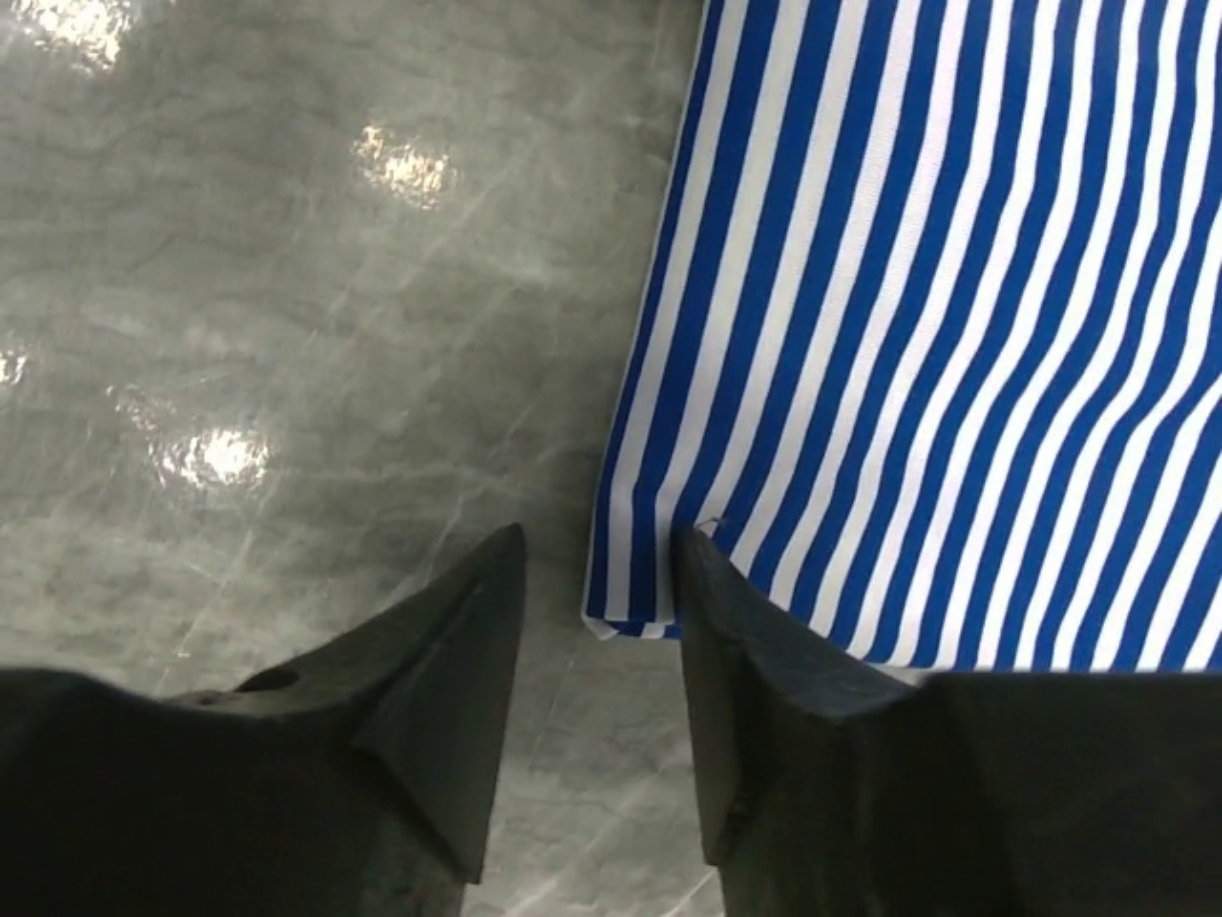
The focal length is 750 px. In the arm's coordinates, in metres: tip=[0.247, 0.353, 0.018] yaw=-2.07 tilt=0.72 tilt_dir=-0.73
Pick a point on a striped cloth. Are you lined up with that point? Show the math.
Striped cloth: at (927, 362)
Where the gripper would land if lowered vertically: (597, 544)
Gap right in the picture ≈ 0.067 m
Gap up in the picture ≈ 0.036 m
Picture right, in the arm's axes = (cos(yaw), sin(yaw)) = (cos(-2.07), sin(-2.07)) = (-0.479, -0.878)
Picture up, in the arm's axes = (-sin(yaw), cos(yaw)) = (0.878, -0.479)
Move = gap right · picture right + gap up · picture up = 0.067 · (-0.479, -0.878) + 0.036 · (0.878, -0.479) = (0.000, -0.076) m
Goal = tip + move = (0.247, 0.353) + (0.000, -0.076) = (0.247, 0.277) m
Length of the move = √(0.000² + (-0.076)²) = 0.076 m
Lined up (within 0.02 m)? 0.076 ≥ 0.02, so no
